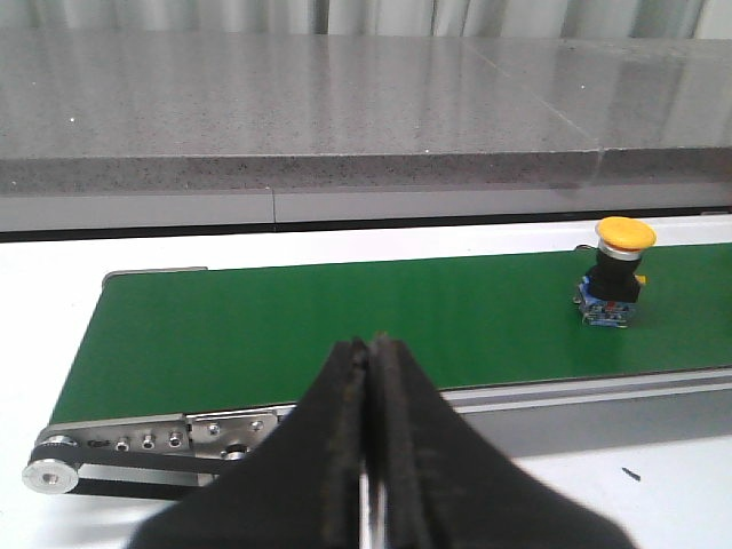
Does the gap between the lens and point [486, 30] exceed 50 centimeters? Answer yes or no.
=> yes
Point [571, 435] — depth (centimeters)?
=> Point [571, 435] sits about 41.3 centimeters away.
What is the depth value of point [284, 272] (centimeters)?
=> It's roughly 45.4 centimeters from the lens.
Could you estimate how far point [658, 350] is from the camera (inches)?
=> Estimated at 15.3 inches.
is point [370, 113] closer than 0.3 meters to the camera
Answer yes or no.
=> no
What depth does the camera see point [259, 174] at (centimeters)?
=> It's about 59.9 centimeters away.
